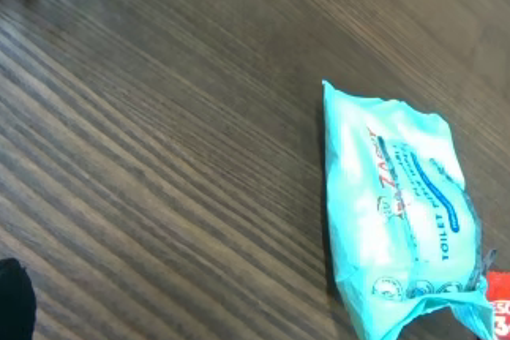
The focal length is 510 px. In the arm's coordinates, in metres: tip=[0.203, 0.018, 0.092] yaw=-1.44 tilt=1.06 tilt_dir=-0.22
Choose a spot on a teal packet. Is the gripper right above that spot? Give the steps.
Teal packet: at (405, 222)
Where the gripper would land: (154, 331)
Offset right in the image: about 0.085 m
Offset up in the image: about 0.044 m
Image right, in the arm's axes = (cos(yaw), sin(yaw)) = (cos(-1.44), sin(-1.44)) = (0.130, -0.991)
Image up, in the arm's axes = (-sin(yaw), cos(yaw)) = (0.991, 0.130)
Move = offset right * image right + offset up * image up = 0.085 * (0.130, -0.991) + 0.044 * (0.991, 0.130) = (0.055, -0.079) m
New position = tip + move = (0.203, 0.018) + (0.055, -0.079) = (0.258, -0.061) m
Distance to move = sqrt(0.055^2 + (-0.079)^2) = 0.096 m
Lined up (within 0.02 m)? 0.096 >= 0.02, so no
